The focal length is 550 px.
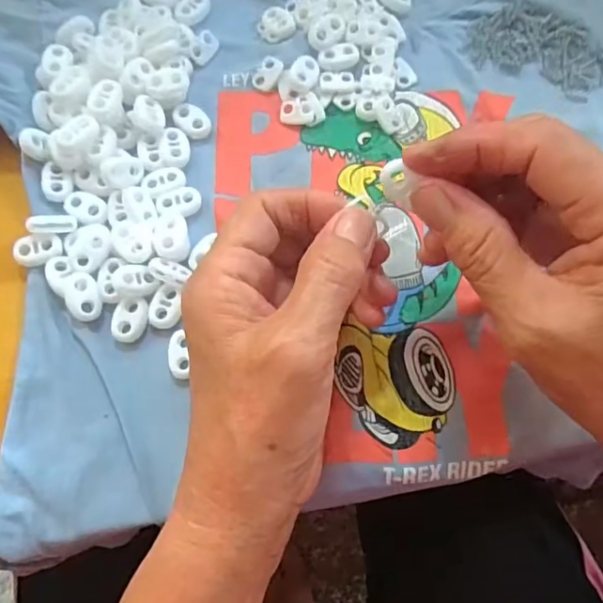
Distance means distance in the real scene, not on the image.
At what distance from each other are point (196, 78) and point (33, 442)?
202mm

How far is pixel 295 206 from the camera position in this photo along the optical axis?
8.57 inches

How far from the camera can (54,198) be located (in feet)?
0.91

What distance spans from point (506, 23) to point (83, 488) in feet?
1.06

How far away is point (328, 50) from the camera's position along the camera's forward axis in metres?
0.30

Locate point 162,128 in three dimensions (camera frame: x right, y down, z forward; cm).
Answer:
(-7.2, -8.9, 28.4)

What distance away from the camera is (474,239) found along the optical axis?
19.2 cm

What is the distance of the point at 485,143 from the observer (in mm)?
183

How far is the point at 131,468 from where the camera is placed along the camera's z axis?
24.4 cm

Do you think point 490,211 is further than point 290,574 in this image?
No

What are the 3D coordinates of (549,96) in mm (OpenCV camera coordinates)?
(135, -112, 302)

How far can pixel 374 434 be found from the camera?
247 mm

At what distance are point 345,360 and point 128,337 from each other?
101 millimetres

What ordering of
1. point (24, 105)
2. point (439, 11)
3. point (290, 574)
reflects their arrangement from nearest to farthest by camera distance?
point (24, 105) → point (439, 11) → point (290, 574)

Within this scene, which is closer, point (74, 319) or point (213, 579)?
point (213, 579)

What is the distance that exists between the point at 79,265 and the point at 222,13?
164 millimetres

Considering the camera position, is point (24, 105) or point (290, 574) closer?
point (24, 105)

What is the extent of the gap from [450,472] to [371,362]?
60 millimetres

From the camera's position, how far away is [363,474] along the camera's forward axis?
9.55 inches

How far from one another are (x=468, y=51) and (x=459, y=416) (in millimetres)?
201

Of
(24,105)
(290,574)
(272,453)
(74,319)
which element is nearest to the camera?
(272,453)

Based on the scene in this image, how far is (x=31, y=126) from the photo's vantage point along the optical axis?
0.28 metres

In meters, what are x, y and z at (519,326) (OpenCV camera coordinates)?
(0.073, 0.008, 0.186)
